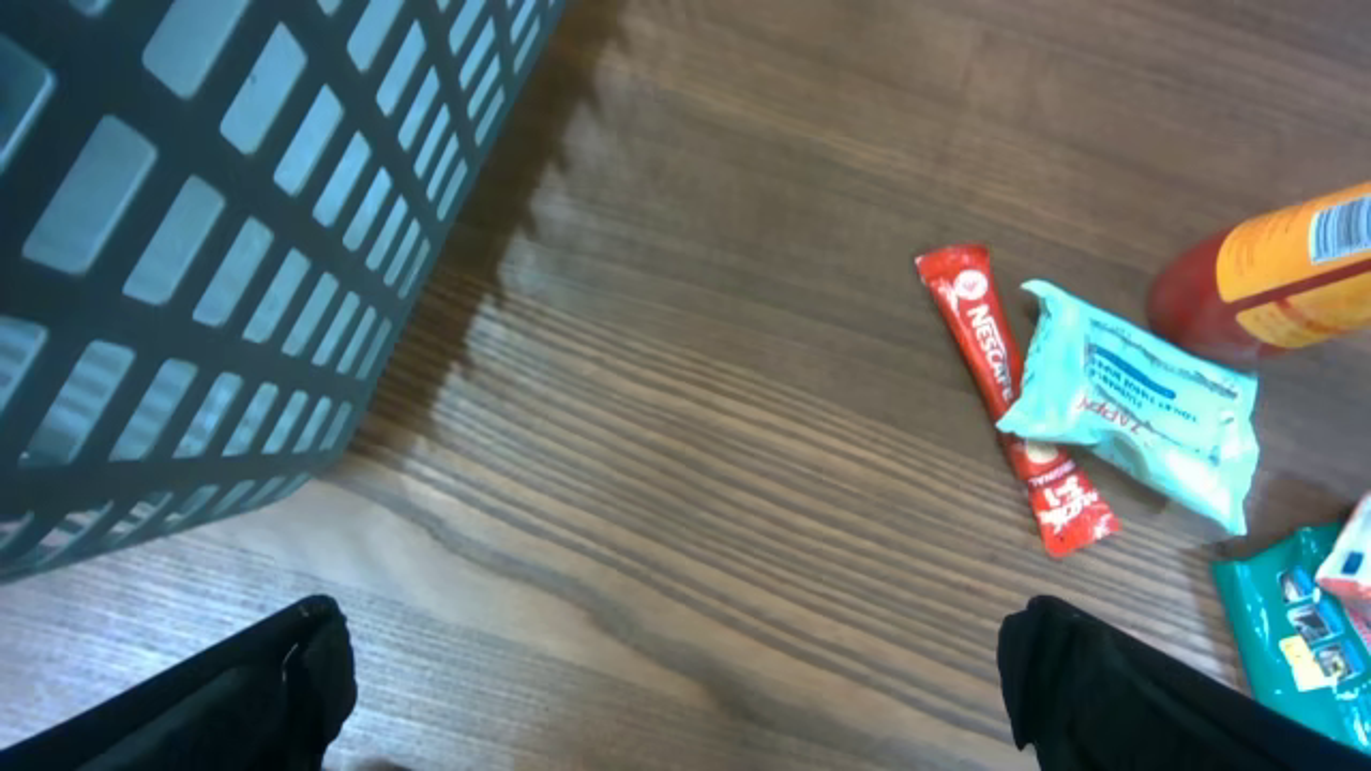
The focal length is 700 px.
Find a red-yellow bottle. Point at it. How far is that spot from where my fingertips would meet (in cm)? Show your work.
Where the fingertips would meet: pixel (682, 633), depth ≈ 9.5 cm
Red-yellow bottle: pixel (1264, 292), depth ≈ 28.4 cm
Forward = object depth − fingertip depth = 28.4 − 9.5 = 18.9 cm
Right of the fingertips ≈ 23.9 cm
Down from the fingertips ≈ -7.3 cm
Distance = √(forward² + right² + down²) = √(18.9² + 23.9² + (-7.3)²) = 31.3 cm
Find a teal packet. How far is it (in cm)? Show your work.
Position in the image: (1121, 397)
Edges: (1026, 357), (1257, 462)
Size in pixels = √((1257 − 1026)² + (462 − 357)²) = 254 px
Actual size ≈ 11.2 cm
Depth = focal length × actual size / size in pixels = 700 × 11.2 / 254 = 30.9 cm
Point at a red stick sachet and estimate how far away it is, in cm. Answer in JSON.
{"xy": [1078, 521], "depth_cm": 31.7}
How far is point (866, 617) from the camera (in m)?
0.316
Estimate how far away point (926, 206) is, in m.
0.348
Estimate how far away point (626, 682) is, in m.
0.306
